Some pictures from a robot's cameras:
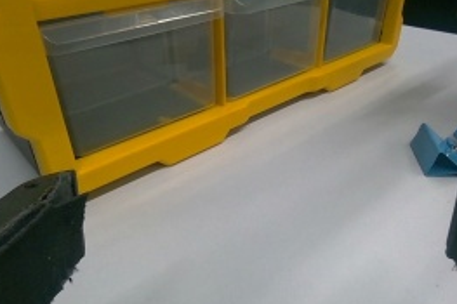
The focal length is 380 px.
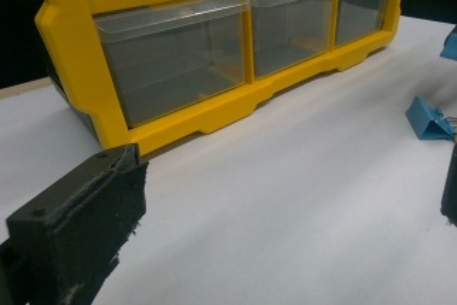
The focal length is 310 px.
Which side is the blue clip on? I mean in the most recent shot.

Right.

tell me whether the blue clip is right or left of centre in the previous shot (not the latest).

Right.

